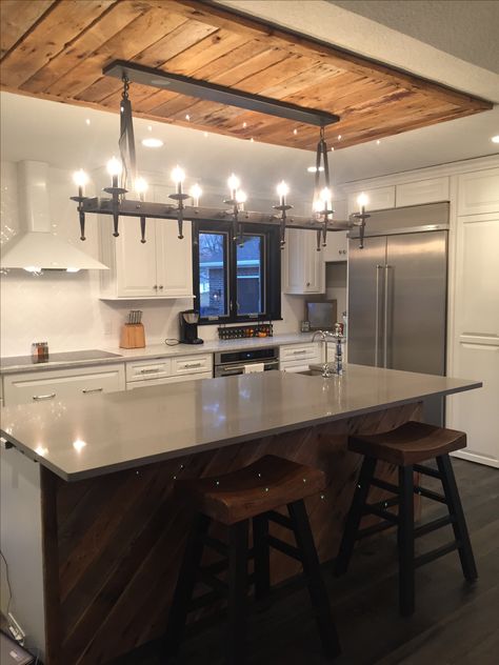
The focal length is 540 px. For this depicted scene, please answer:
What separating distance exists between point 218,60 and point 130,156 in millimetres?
507

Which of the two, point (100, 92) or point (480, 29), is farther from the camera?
point (100, 92)

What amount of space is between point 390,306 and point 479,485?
160 centimetres

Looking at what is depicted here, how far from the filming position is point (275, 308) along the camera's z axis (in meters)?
5.80

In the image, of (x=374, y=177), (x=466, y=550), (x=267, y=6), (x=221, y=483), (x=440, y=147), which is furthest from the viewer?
(x=374, y=177)

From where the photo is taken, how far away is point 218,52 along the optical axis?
2.00m

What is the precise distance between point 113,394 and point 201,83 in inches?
58.5

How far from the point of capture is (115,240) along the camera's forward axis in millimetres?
4223

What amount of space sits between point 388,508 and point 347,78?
7.58 feet

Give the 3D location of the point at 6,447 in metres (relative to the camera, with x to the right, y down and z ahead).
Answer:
(-0.87, 0.41, 1.92)

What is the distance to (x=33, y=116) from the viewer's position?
278 centimetres

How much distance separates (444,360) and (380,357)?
0.59 meters

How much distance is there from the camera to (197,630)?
7.20 ft

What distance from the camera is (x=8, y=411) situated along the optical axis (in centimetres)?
226

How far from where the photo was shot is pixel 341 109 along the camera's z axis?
2.70 m

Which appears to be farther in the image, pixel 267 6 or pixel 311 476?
pixel 311 476

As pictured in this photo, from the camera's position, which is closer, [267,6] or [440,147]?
[267,6]

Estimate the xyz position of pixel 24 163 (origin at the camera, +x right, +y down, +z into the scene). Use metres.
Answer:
(-1.60, -1.20, 3.81)

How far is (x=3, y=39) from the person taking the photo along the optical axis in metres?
1.86

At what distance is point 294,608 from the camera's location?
7.80ft

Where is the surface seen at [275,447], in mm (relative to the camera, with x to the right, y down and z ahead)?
(120, 538, 2500)

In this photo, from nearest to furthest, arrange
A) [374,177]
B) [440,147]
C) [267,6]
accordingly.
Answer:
[267,6] < [440,147] < [374,177]

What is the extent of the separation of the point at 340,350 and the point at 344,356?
6.90 feet
